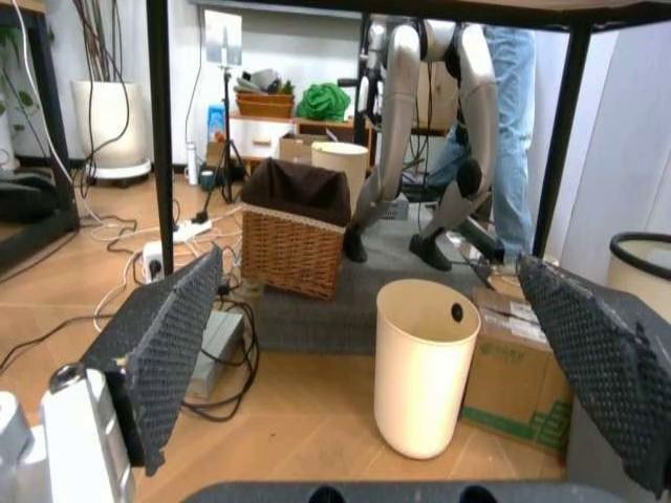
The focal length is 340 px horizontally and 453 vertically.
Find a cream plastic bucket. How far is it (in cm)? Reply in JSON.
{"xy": [425, 346], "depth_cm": 66.1}
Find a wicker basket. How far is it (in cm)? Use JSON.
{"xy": [291, 252], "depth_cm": 102.1}
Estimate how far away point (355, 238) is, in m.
1.32
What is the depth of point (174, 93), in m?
2.52
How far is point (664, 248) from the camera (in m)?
0.63
